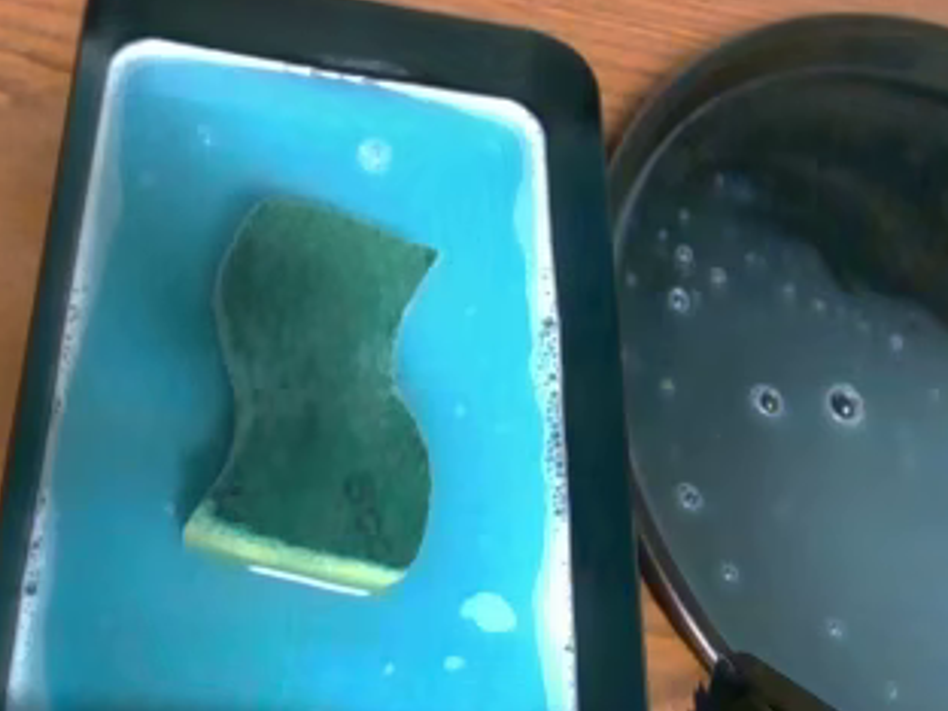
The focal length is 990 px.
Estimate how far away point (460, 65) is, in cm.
37.8
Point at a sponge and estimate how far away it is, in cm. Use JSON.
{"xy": [326, 393], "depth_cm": 30.6}
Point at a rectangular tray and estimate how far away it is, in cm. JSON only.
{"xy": [44, 417], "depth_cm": 30.5}
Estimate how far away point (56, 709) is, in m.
0.28
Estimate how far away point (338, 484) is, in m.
0.29
